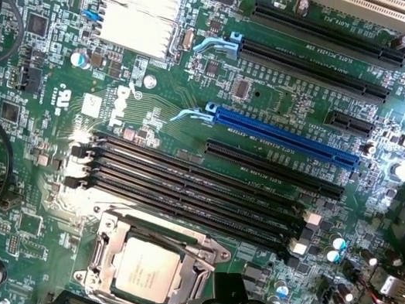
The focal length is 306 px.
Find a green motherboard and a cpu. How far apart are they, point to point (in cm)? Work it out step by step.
Green motherboard: at (49, 155), depth ≈ 20.5 cm
Cpu: at (144, 271), depth ≈ 21.0 cm
Offset across the image ≈ 10.2 cm
Depth offset = 21.0 - 20.5 = 0.5 cm
Straight-line distance = √(offset across the image² + depth offset²) = √(10.2² + 0.5²) = 10.2 cm
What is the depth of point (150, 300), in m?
0.22
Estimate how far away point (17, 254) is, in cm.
22.5
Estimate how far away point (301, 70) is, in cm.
17.0
